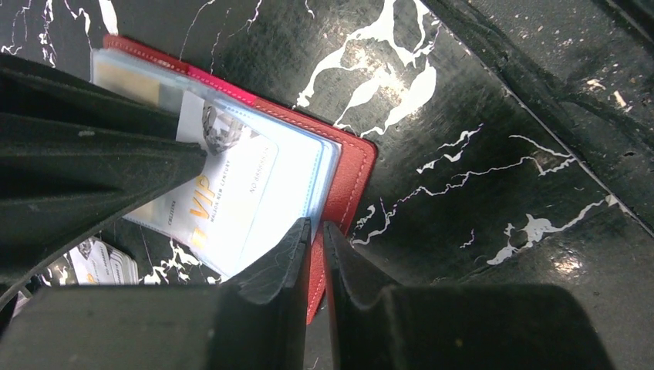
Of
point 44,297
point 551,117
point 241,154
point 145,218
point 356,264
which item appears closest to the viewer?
point 44,297

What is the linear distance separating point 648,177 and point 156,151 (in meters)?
0.178

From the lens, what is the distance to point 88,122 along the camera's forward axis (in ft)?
0.472

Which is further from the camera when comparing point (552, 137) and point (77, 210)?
point (77, 210)

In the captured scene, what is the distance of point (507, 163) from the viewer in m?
0.114

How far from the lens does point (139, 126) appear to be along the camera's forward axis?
0.155 metres

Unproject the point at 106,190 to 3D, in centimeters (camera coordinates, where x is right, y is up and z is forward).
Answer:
(-8.6, -0.1, 13.2)

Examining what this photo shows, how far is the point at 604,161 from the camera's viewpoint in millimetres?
113

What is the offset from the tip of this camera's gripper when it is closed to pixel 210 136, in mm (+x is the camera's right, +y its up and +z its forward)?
(-49, 42, 5)

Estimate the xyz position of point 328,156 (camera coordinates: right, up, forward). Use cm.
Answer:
(0.3, 1.3, 13.6)

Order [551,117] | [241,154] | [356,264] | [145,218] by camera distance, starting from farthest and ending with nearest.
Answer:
[145,218] > [241,154] > [551,117] > [356,264]

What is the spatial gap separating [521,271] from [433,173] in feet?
0.160

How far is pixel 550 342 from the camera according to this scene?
3.0 cm

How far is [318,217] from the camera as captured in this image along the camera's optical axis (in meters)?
0.150

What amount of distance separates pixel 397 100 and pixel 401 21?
0.087 ft

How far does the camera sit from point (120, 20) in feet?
0.572

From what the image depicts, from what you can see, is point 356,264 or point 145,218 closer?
point 356,264

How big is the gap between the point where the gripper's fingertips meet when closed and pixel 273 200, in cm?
2.3

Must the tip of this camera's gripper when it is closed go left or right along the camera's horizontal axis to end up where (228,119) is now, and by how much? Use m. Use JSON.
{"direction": "left", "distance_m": 0.039}

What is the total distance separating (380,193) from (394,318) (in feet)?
0.351

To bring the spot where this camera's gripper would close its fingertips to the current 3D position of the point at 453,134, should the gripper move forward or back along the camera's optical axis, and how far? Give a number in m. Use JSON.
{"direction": "back", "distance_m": 0.031}

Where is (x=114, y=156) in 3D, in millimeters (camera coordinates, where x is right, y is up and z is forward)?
(-78, 12, 125)

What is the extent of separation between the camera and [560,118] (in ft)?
0.370

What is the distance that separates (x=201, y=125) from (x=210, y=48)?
36mm

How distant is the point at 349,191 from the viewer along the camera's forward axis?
0.141m

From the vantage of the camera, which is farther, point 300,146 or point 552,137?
point 300,146

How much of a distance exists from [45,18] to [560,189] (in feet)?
0.935
